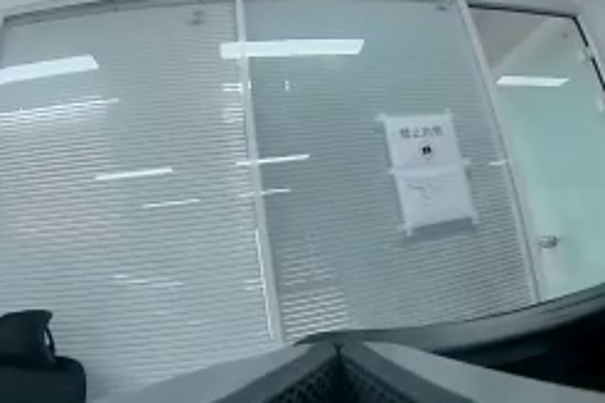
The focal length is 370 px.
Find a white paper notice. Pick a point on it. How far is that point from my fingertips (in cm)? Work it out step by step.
Where the fingertips would meet: at (365, 332), depth ~ 11.0 cm
White paper notice: at (426, 170), depth ~ 146.5 cm
Forward = object depth - fingertip depth = 146.5 - 11.0 = 135.5 cm
Right of the fingertips ~ 34.1 cm
Down from the fingertips ~ -2.1 cm
Straight-line distance = sqrt(forward**2 + right**2 + down**2) = sqrt(135.5**2 + 34.1**2 + (-2.1)**2) = 139.7 cm
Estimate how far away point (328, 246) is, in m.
1.288
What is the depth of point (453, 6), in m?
1.750
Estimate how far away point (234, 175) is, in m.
1.279
